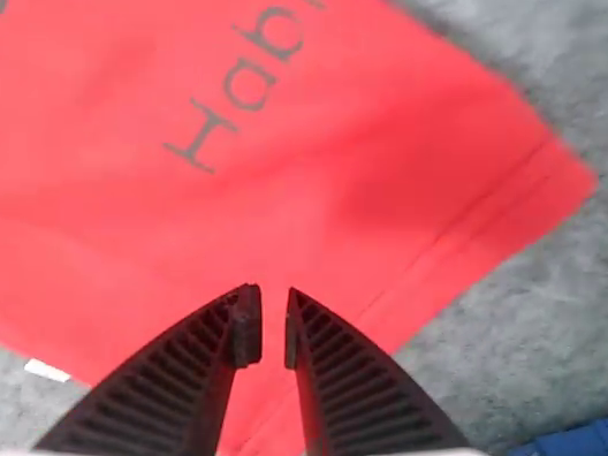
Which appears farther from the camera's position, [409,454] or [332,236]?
[332,236]

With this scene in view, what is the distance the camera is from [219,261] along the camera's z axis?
0.163 meters

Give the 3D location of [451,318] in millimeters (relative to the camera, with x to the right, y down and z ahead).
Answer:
(48, 29, 171)

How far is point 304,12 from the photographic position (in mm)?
128

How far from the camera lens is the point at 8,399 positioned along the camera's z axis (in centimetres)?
19.5

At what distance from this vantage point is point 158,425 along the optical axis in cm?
8.5

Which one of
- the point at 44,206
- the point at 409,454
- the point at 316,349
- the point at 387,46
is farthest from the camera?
the point at 44,206

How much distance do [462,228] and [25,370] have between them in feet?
0.523

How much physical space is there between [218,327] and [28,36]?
0.294 feet

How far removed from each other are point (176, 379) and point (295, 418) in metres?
0.109

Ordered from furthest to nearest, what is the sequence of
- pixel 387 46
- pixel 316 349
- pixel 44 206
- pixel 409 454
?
pixel 44 206, pixel 387 46, pixel 316 349, pixel 409 454

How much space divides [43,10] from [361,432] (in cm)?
12.3

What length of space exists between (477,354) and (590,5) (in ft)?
0.361

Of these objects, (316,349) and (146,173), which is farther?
(146,173)

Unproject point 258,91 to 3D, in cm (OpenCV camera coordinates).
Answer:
(-1.2, -3.6, 13.7)

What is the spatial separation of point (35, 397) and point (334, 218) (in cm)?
13.4

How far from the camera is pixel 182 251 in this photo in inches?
6.36

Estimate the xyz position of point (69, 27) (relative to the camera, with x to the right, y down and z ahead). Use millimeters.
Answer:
(-60, -51, 131)

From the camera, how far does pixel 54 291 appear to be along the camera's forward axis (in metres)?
0.170

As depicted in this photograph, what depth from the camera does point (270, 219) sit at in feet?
0.509

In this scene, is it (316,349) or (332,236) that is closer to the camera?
(316,349)

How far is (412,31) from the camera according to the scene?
0.130 m

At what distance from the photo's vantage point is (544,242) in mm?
156
